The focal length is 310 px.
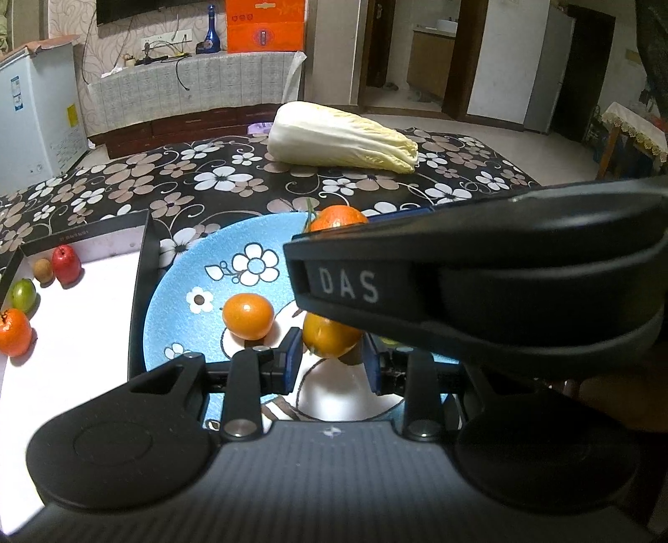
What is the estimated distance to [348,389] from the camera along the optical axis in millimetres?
184

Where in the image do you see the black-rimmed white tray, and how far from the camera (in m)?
(84,334), 0.188 m

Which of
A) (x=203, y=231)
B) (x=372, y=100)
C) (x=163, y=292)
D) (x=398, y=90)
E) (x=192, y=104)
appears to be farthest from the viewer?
(x=398, y=90)

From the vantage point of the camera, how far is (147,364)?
5.91 inches

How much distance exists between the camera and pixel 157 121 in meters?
1.418

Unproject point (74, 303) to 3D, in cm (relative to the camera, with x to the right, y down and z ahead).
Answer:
(-23.5, 3.7, 20.8)

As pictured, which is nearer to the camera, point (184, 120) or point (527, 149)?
point (184, 120)

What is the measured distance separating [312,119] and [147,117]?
1.563 metres

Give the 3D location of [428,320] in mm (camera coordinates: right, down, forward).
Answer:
(15, 9, 47)

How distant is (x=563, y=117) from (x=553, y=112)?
419mm

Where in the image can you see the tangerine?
(336, 219)

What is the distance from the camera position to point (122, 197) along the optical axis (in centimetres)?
33.9

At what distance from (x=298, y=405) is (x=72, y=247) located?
0.263 metres

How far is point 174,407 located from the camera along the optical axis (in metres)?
0.063

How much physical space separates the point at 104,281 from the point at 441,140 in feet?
1.941

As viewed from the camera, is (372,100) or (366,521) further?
(372,100)

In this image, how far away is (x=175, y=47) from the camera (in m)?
1.443

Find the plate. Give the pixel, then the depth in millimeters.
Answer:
[184, 288], 211 millimeters

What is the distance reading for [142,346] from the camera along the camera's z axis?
6.43 inches

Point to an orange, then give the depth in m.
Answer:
(330,336), 0.142 m

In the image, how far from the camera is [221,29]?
1.397 m
